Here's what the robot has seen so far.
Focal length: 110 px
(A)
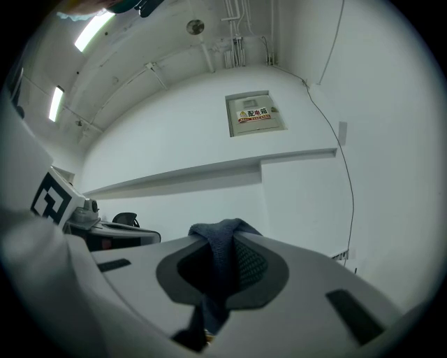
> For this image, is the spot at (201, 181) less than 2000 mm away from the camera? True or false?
True
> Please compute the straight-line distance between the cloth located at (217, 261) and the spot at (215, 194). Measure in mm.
The straight-line distance between the cloth located at (217, 261) and the spot at (215, 194) is 782 mm.
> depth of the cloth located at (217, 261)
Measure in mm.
The cloth located at (217, 261) lies at roughly 75 mm from the camera.
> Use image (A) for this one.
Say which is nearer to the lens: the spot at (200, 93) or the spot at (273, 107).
Depth-wise, of the spot at (200, 93) and the spot at (273, 107), the nearer is the spot at (273, 107).
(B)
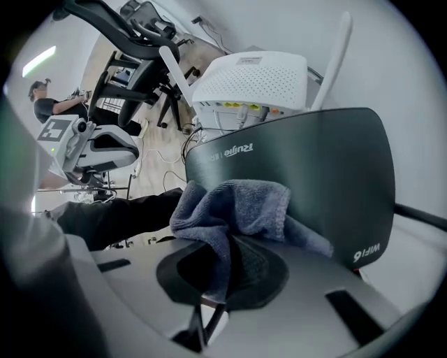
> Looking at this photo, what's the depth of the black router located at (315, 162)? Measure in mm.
The camera sees the black router located at (315, 162) at a depth of 77 mm.
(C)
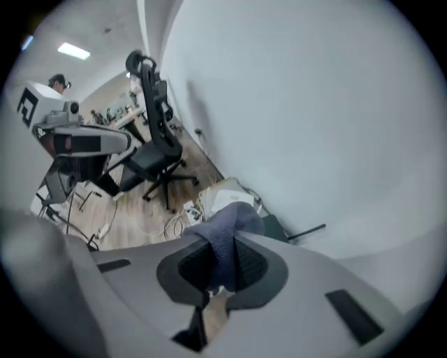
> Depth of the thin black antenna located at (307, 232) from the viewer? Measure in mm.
From where the picture was taken, the thin black antenna located at (307, 232) is about 272 mm away.
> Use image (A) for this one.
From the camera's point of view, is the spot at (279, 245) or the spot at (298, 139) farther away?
Of the spot at (298, 139) and the spot at (279, 245), the one sitting further away is the spot at (298, 139).
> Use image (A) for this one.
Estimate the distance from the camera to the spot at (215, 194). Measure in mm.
The camera sees the spot at (215, 194) at a depth of 852 mm.
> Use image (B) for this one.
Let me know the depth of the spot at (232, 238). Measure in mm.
The depth of the spot at (232, 238) is 91 mm.
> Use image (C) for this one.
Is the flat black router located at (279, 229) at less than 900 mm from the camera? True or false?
True
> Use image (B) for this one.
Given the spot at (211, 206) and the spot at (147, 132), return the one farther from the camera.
Of the spot at (211, 206) and the spot at (147, 132), the one sitting further away is the spot at (147, 132).
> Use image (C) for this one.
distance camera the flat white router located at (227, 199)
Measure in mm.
The camera depth at the flat white router located at (227, 199) is 477 mm.
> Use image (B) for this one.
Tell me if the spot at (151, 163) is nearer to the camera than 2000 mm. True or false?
True
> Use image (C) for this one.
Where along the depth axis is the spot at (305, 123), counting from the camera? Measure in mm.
The spot at (305, 123) lies at roughly 181 mm from the camera.
